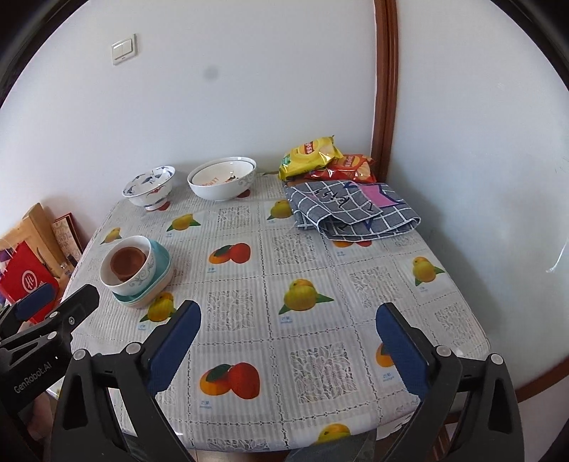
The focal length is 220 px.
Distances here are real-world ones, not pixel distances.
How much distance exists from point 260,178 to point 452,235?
1.913 feet

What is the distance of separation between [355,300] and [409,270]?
13.5cm

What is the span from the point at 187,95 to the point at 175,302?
0.576m

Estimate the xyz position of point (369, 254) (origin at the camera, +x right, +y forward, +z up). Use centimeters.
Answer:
(15.6, 40.6, -2.4)

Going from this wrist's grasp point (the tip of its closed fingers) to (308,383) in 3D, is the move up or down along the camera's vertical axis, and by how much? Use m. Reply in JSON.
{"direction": "down", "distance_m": 0.147}

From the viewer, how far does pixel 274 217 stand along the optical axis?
0.502 m

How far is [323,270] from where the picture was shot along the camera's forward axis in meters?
0.385

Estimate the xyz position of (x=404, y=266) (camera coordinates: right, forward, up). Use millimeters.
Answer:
(223, 382, -45)

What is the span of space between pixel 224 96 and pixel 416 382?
2.344ft

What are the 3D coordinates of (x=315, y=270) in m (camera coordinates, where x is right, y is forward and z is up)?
(0.046, 0.387, -0.049)

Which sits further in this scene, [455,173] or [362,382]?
[455,173]

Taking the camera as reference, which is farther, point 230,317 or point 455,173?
point 455,173

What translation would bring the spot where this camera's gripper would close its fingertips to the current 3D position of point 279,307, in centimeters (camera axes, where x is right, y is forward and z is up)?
(-1.6, 20.1, -6.5)

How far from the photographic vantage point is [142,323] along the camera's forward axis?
29.8cm

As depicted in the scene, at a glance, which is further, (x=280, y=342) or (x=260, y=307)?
(x=260, y=307)

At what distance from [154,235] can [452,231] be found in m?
0.763

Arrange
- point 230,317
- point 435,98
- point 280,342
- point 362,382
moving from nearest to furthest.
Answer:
point 362,382, point 280,342, point 230,317, point 435,98

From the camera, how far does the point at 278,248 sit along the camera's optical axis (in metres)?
0.427

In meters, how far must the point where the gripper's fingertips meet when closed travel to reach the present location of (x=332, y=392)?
0.195

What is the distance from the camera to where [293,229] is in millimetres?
465

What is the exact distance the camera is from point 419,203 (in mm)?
581

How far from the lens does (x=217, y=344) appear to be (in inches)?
11.15

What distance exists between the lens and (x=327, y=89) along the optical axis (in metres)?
0.559

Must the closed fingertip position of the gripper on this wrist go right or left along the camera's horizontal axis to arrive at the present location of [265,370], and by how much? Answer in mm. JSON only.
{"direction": "left", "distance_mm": 33}

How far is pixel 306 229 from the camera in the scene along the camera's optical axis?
0.462 m

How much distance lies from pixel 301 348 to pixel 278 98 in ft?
2.128

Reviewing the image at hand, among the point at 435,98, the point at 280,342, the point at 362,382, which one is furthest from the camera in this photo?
the point at 435,98
